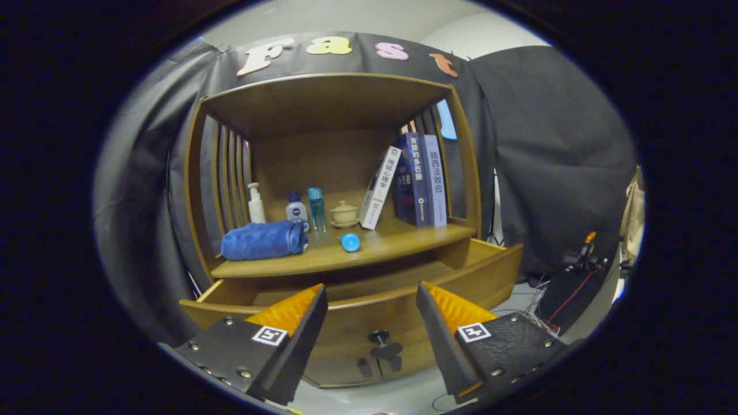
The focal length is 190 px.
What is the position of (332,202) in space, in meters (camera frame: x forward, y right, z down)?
(0.622, -0.138, -0.052)

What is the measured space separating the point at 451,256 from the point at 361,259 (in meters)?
0.246

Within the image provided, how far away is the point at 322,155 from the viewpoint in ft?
1.945

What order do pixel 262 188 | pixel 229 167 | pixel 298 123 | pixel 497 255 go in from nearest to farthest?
1. pixel 497 255
2. pixel 229 167
3. pixel 298 123
4. pixel 262 188

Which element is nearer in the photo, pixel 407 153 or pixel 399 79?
pixel 399 79

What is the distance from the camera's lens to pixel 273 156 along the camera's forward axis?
0.544 metres

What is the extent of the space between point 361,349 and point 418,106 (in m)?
0.639

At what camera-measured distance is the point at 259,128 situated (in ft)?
1.386

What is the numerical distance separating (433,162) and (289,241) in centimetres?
36.7

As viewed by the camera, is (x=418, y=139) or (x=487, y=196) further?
(x=487, y=196)

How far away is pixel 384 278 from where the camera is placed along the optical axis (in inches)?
16.79

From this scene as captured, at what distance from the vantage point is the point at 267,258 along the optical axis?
12.28 inches

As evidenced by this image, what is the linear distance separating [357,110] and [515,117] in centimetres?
104.8

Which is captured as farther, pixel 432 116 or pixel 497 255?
pixel 432 116

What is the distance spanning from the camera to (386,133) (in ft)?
2.105

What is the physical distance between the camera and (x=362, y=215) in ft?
1.776

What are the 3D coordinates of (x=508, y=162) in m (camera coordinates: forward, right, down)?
(0.909, 0.837, -0.380)

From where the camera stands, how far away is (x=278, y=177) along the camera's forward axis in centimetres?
56.0

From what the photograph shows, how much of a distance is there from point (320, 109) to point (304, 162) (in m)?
0.227

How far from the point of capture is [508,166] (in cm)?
92.2

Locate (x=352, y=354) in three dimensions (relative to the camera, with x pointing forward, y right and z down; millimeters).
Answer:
(201, -31, 234)

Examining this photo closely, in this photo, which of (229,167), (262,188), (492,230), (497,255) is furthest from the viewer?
(492,230)

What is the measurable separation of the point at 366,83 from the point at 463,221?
0.413 meters
